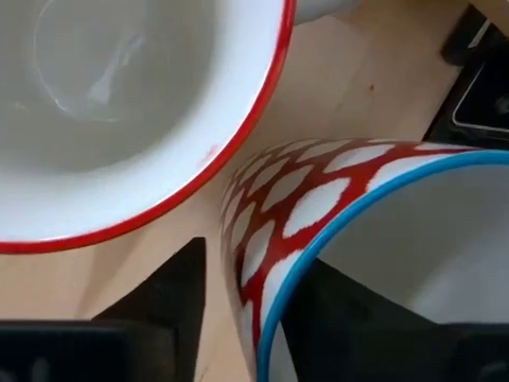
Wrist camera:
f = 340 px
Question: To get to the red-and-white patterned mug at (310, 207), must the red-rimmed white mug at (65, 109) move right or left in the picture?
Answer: right

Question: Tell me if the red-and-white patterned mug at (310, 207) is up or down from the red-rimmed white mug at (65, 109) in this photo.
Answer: down

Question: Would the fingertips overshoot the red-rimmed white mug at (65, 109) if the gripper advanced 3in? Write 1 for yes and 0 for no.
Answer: 1

